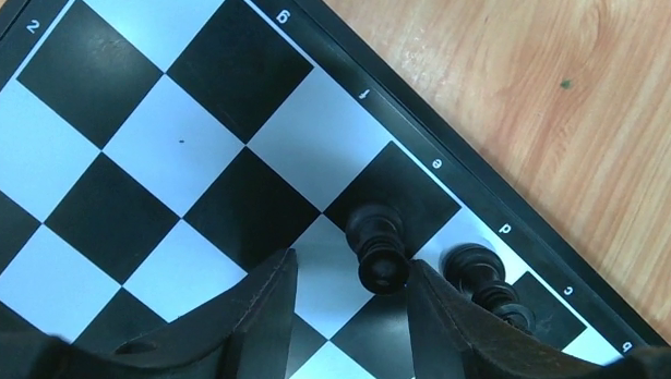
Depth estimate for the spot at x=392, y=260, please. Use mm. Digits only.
129
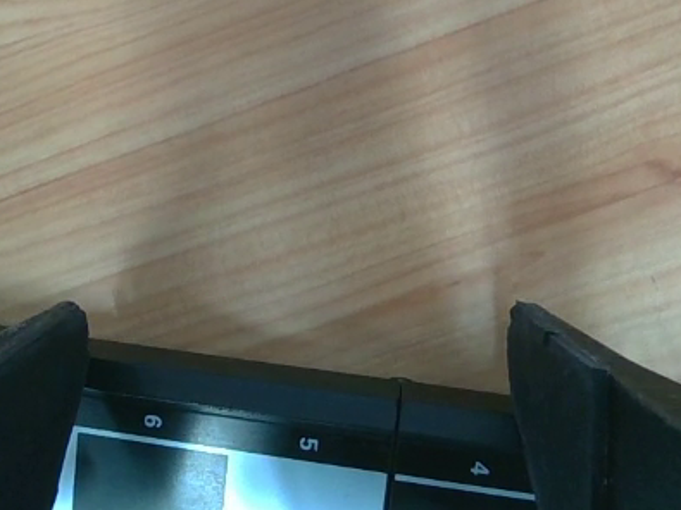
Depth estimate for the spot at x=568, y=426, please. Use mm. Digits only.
115
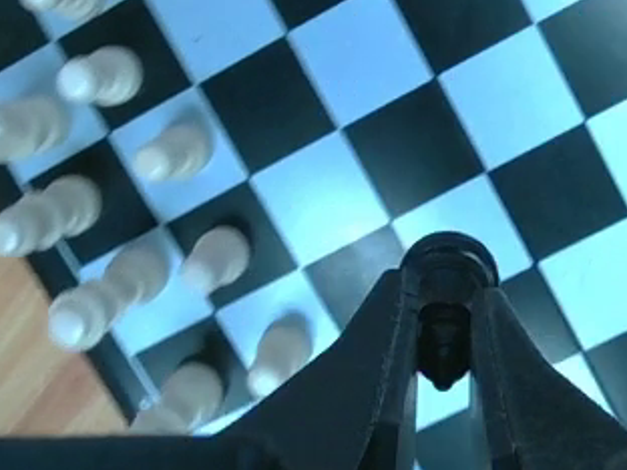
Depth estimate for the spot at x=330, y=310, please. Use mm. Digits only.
272
